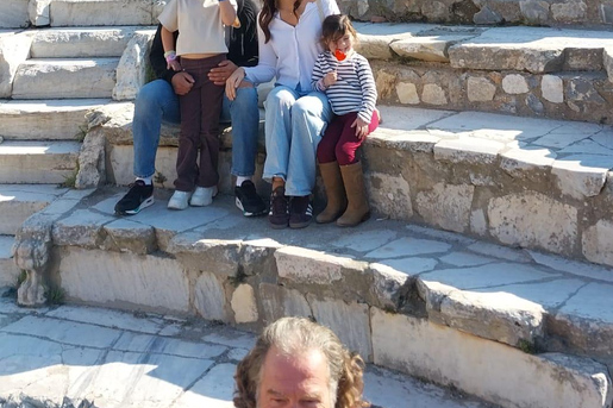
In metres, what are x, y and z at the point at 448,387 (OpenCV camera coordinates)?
(0.61, 0.79, 4.57)

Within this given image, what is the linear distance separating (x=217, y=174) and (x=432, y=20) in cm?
184

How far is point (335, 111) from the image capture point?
5.49m

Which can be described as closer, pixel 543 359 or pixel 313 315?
pixel 543 359

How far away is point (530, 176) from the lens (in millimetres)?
4794

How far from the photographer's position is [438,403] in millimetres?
4471

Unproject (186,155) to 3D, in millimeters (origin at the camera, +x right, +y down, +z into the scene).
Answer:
(-664, -270, 5881)

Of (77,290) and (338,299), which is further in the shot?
(77,290)

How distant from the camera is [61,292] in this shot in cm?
590

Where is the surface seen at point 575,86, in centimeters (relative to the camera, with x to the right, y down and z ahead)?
(137, -60, 542)

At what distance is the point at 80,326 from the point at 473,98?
2462 mm

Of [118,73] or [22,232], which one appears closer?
[22,232]

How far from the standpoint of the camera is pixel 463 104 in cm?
594

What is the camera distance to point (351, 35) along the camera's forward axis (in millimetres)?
5534

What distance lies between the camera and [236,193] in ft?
18.8

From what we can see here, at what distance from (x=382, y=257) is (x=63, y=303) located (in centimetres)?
198

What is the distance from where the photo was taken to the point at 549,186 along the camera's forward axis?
15.5 ft

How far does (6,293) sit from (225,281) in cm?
145

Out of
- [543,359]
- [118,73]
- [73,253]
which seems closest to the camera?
[543,359]

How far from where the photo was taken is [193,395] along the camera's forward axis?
4.70 metres

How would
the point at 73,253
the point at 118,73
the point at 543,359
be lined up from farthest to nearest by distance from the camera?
1. the point at 118,73
2. the point at 73,253
3. the point at 543,359

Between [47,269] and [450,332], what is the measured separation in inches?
97.1

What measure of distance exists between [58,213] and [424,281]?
2.36 metres
